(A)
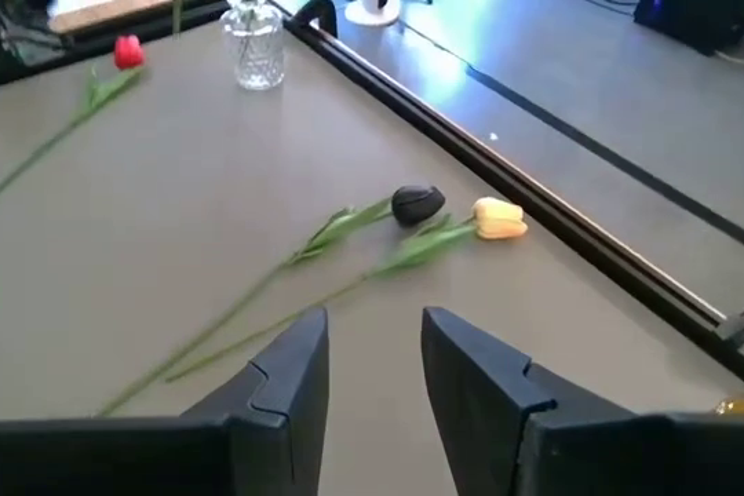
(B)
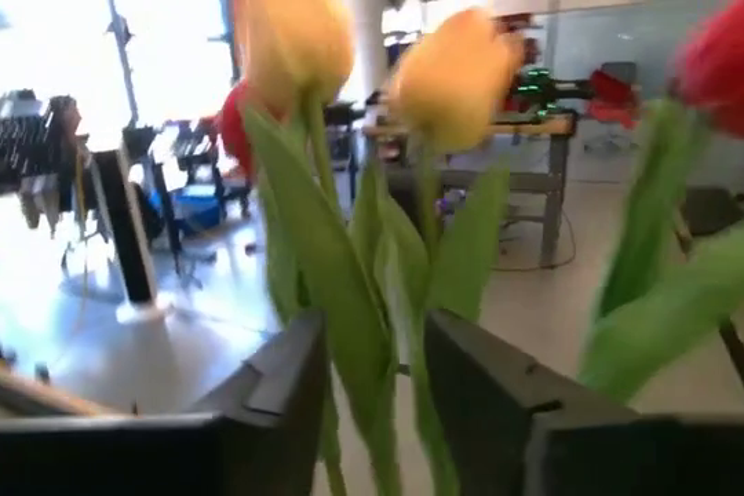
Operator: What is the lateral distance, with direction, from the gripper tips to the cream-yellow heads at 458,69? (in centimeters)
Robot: right 2.5 centimetres
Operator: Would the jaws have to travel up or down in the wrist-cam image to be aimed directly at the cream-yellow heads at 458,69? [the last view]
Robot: up
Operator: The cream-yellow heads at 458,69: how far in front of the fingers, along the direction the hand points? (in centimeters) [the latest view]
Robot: ~5.1 centimetres
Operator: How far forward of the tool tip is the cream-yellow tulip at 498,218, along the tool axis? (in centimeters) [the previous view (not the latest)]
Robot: ~27.4 centimetres
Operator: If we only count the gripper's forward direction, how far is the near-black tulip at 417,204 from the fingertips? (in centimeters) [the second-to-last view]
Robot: ~28.5 centimetres
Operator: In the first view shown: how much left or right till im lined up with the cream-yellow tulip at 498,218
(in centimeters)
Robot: right 12.3 centimetres
